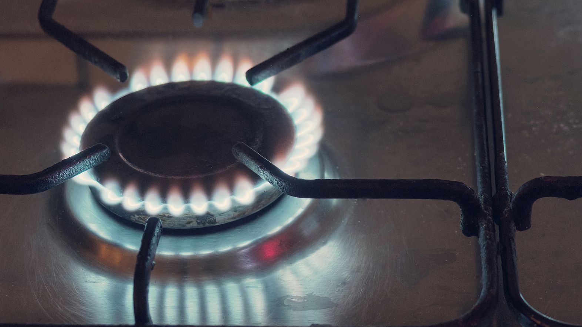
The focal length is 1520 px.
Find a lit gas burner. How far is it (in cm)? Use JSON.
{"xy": [190, 140], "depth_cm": 64.8}
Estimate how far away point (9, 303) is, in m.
0.61
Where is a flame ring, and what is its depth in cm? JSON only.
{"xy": [198, 197], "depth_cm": 62.3}
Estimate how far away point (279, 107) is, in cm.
67.0
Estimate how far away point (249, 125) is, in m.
0.66
